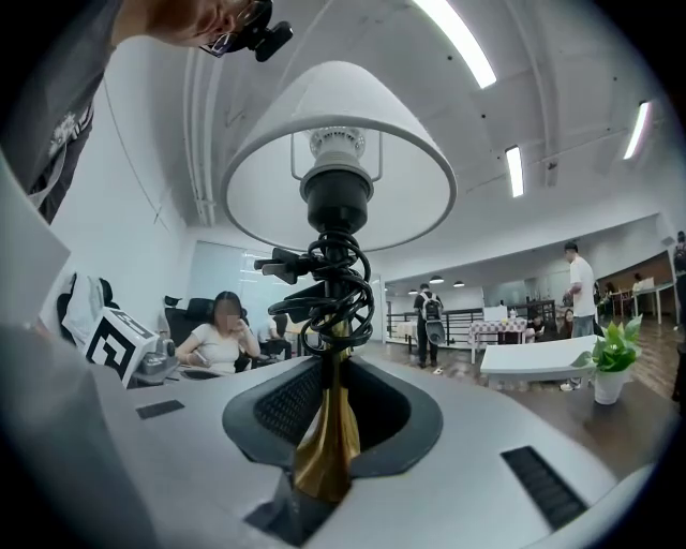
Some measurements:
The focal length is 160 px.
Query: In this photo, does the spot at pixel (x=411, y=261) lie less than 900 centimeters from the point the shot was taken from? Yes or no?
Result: yes
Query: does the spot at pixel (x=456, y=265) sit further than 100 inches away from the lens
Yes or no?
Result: yes
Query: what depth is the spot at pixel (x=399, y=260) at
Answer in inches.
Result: approx. 196 inches
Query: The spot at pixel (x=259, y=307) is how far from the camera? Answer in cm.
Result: approx. 301 centimeters
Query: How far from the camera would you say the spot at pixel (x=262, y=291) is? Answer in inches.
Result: approx. 122 inches
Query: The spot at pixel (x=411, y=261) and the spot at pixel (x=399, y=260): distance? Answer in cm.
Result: approx. 41 centimeters
